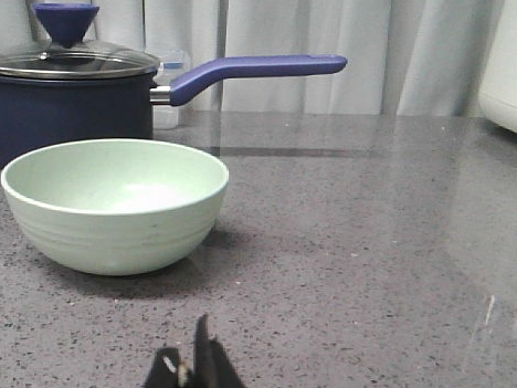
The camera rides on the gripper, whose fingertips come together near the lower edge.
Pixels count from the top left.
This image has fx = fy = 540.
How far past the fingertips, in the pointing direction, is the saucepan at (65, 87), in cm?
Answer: 35.8 cm.
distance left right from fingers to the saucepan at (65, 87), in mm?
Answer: 95 mm left.
